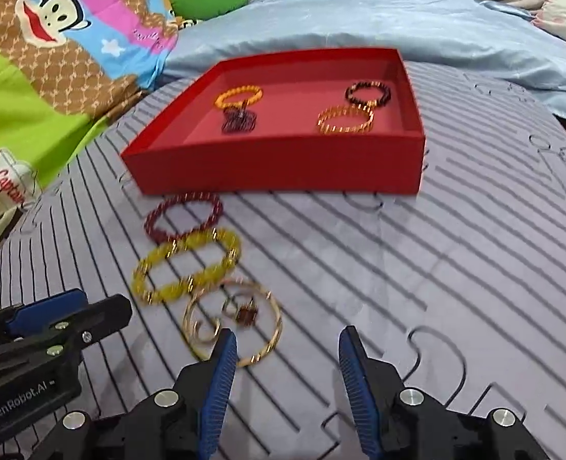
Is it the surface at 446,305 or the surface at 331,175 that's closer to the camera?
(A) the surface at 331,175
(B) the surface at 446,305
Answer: B
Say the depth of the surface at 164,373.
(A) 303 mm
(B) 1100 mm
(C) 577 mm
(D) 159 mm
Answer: D
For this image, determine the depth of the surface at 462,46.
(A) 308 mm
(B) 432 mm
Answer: B
